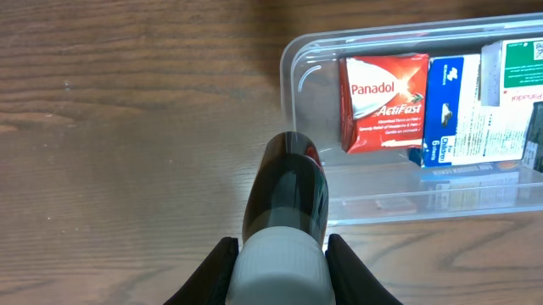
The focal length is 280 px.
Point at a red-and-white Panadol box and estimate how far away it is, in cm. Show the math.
Position in the image: (383, 80)
Edge pixels: (384, 56), (385, 148)
Span in the image = sqrt((385 - 384)^2 + (148 - 56)^2) = 92 px
Physical span ≈ 7.9 cm
Depth = focal length * physical span / span in the image = 280 * 7.9 / 92 = 24.0 cm
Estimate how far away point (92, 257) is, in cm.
32.2
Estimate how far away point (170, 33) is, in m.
0.260
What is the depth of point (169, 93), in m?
0.274
